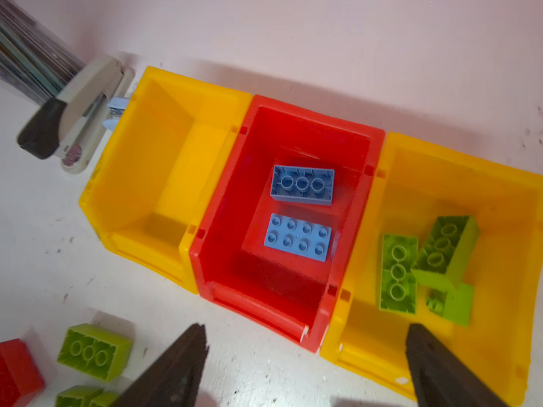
Q: If the photo were rotated 180 degrees, which side of the blue brick at pixel 298,237 would the green brick at pixel 95,350 be on, left or right?
A: right
Q: If a horizontal line swept down the image from its top edge, which would it touch first, the green brick at pixel 95,350 or the blue brick at pixel 298,237?
A: the blue brick
Q: Assuming the lens faces north, is the blue brick at pixel 298,237 west or east of the green brick at pixel 95,350?
A: east
Q: If the photo were a map with north at the top, would the green brick at pixel 95,350 be north of the blue brick at pixel 298,237?
A: no
